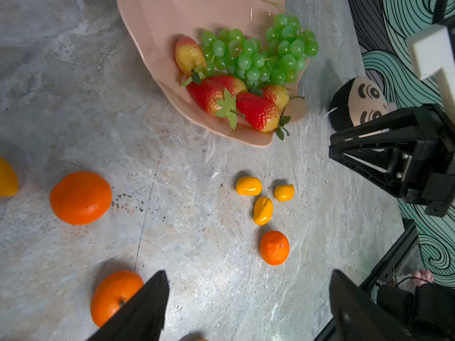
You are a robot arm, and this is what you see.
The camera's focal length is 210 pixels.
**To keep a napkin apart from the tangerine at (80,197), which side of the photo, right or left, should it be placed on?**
Right.

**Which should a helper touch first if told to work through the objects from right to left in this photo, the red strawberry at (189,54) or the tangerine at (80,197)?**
The red strawberry.

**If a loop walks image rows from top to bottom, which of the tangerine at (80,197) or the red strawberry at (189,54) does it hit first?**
The red strawberry.

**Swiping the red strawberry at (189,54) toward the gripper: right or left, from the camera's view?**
Right.

